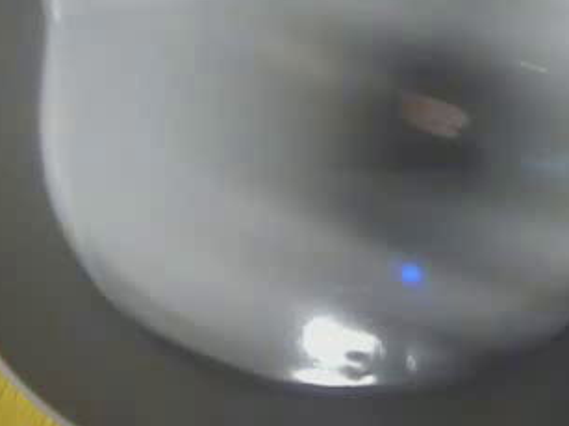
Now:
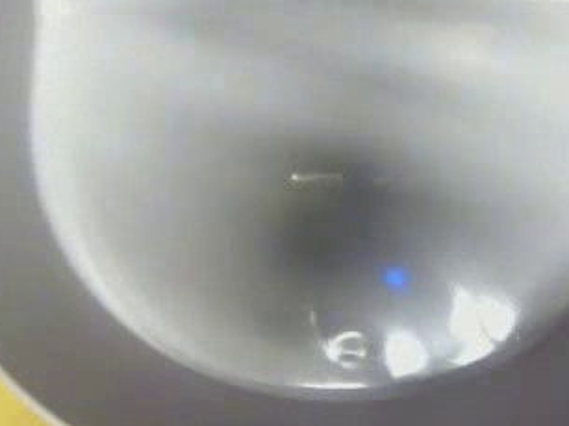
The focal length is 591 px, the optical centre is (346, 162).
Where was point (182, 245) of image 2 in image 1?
moved
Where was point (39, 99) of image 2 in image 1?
moved
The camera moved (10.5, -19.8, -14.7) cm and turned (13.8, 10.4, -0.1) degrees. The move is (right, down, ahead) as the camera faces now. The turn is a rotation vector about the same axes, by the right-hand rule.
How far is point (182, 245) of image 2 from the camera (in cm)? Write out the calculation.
Same point in image 1: it moved, so can't triangulate
Depth ≈ 15.3 cm
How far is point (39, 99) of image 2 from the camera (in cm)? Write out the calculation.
Same point in image 1: it moved, so can't triangulate
Depth ≈ 15.8 cm
